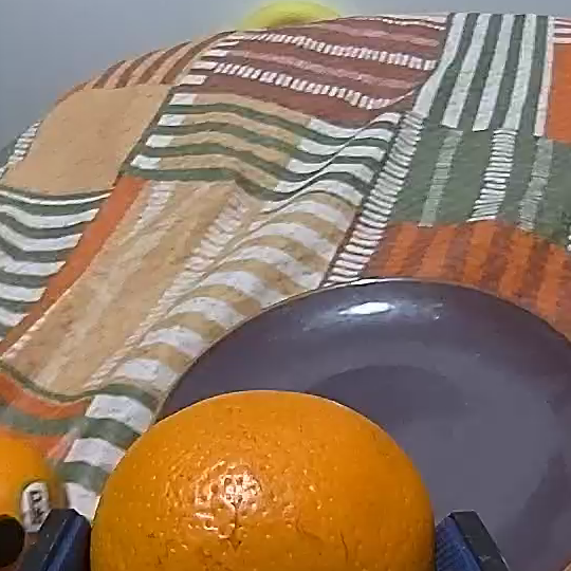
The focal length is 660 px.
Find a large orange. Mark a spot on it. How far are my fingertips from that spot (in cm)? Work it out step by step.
Where the fingertips would meet: pixel (264, 543), depth ≈ 12.9 cm
Large orange: pixel (261, 556), depth ≈ 10.0 cm
Forward = object depth - fingertip depth = 10.0 - 12.9 = -2.9 cm
Right of the fingertips ≈ -0.1 cm
Down from the fingertips ≈ -0.6 cm
Distance = sqrt(forward^2 + right^2 + down^2) = sqrt((-2.9)^2 + (-0.1)^2 + (-0.6)^2) = 3.0 cm
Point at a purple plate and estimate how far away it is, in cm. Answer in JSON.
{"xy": [531, 403], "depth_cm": 26.2}
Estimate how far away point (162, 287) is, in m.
0.39
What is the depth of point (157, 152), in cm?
47.3
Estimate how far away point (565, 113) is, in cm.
43.9
